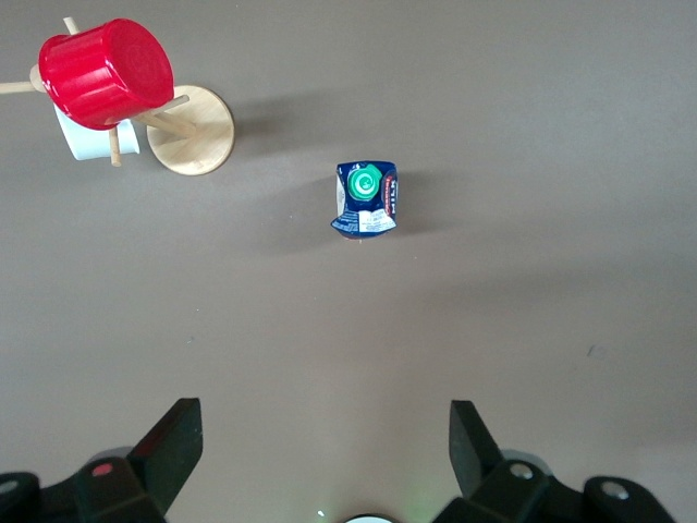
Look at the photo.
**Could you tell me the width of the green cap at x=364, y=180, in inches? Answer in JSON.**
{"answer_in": 1.2}

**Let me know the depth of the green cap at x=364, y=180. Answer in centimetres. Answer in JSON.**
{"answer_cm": 41.6}

